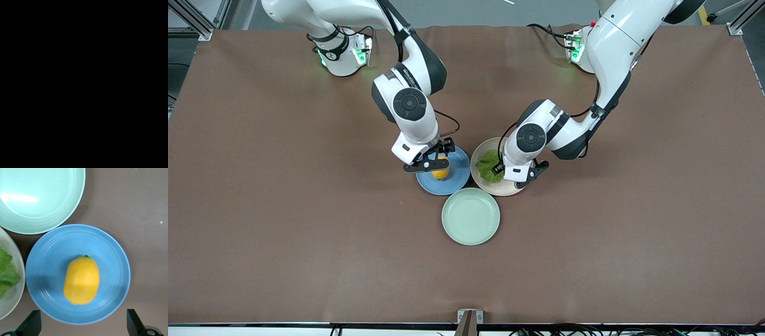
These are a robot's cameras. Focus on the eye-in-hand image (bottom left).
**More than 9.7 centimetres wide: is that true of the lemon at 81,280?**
Nope

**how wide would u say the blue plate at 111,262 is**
19.2 centimetres, roughly.

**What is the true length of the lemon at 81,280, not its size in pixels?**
8.3 centimetres.

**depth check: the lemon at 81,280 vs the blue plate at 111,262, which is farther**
The blue plate is the farther one.

